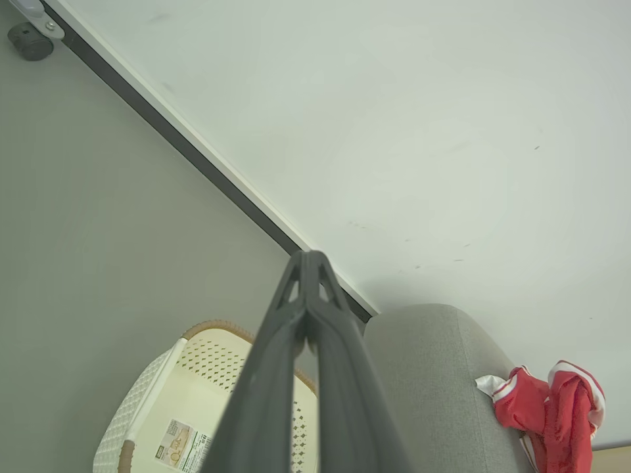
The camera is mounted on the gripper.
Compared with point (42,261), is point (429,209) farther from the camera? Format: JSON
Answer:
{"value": true}
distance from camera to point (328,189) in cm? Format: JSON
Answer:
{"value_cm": 71.4}
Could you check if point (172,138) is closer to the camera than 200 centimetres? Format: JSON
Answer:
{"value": true}
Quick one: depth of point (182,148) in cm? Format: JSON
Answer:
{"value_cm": 69.5}
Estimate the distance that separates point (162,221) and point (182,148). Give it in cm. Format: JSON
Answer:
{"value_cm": 19.0}
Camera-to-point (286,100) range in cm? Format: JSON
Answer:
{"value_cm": 61.4}
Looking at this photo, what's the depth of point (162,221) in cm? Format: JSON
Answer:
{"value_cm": 60.2}
